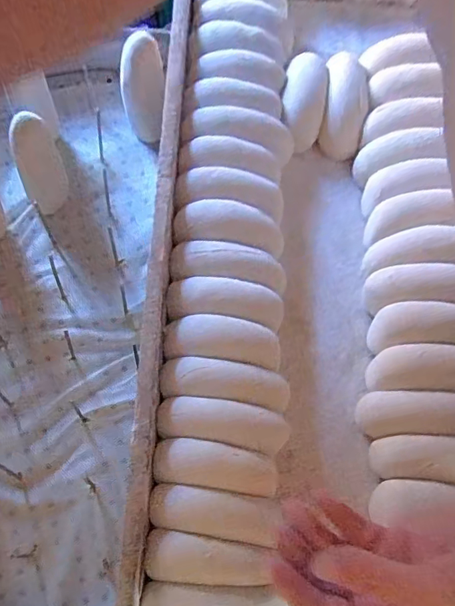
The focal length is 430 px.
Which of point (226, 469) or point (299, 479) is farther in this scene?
point (299, 479)

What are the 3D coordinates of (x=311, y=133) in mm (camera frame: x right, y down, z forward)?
(73, -141, 507)

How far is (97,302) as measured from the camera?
1.618 feet

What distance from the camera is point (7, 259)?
1.670 ft

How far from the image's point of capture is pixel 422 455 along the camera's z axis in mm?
321

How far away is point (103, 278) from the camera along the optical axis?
51.0cm

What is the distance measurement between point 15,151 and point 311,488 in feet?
1.632

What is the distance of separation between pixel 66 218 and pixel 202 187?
0.198 metres

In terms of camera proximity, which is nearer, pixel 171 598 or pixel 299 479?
pixel 171 598

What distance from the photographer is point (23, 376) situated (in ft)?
1.441

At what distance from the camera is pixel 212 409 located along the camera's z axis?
1.067 ft

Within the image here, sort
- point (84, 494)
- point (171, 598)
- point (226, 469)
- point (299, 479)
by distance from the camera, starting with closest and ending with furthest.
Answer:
point (171, 598) → point (226, 469) → point (299, 479) → point (84, 494)

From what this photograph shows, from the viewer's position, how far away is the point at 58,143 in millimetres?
584

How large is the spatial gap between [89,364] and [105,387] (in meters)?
0.032

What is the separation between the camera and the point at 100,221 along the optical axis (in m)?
0.548

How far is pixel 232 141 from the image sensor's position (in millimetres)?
468

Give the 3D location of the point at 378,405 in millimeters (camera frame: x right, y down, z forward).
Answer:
(117, 88, 349)

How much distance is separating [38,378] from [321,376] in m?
0.288

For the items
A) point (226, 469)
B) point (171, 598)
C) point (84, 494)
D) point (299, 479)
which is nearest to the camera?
point (171, 598)

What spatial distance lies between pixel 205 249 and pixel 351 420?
0.189 m

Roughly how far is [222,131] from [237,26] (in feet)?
0.368

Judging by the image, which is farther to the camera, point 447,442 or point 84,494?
point 84,494

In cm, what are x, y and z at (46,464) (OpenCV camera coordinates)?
(-18.5, 16.5, 39.4)
